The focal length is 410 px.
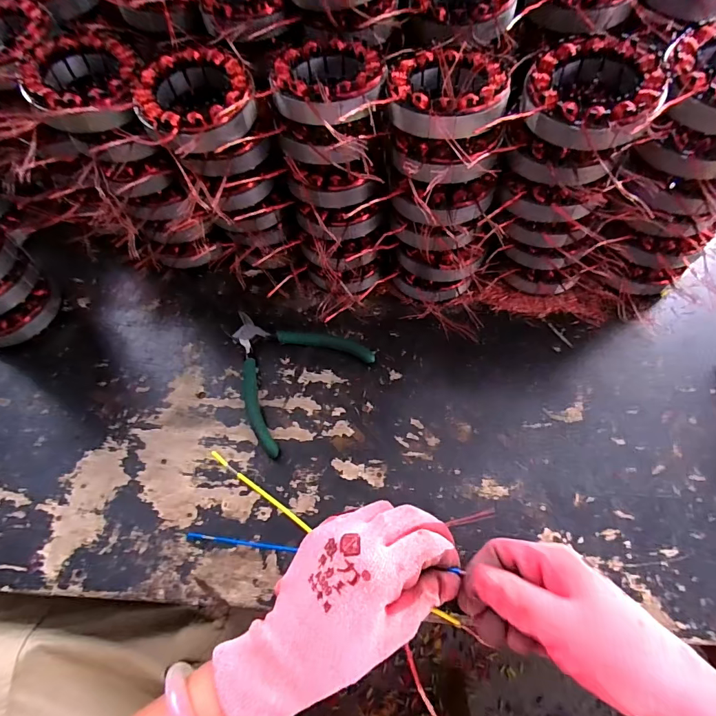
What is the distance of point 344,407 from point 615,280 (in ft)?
0.939

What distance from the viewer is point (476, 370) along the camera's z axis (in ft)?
1.259

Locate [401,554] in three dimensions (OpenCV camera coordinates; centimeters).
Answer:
(2.5, 11.4, 23.7)

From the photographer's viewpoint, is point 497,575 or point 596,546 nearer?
point 497,575

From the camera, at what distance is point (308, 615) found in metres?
0.230

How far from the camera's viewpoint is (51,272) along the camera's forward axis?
44.2 cm

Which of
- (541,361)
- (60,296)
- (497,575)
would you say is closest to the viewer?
(497,575)

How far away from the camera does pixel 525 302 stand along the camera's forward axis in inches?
16.41

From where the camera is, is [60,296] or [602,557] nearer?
[602,557]

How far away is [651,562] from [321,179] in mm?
391

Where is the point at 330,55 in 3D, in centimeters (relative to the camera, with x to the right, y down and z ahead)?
(-2.2, -24.0, 32.5)

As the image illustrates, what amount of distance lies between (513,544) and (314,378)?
0.704 ft

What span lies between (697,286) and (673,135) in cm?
18.6

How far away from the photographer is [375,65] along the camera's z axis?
0.297 metres

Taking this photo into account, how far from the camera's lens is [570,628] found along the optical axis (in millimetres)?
214

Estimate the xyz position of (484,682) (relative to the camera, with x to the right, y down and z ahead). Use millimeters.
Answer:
(219, 563, 709)

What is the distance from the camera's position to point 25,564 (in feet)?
1.050

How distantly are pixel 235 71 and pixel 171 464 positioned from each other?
0.318 m

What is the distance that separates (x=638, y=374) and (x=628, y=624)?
0.235 metres

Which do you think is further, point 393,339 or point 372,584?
point 393,339

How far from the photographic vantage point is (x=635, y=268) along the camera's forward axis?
391mm

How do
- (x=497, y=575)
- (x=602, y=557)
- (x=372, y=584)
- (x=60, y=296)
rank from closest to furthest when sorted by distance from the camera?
(x=372, y=584), (x=497, y=575), (x=602, y=557), (x=60, y=296)

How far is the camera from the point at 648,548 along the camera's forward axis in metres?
0.309
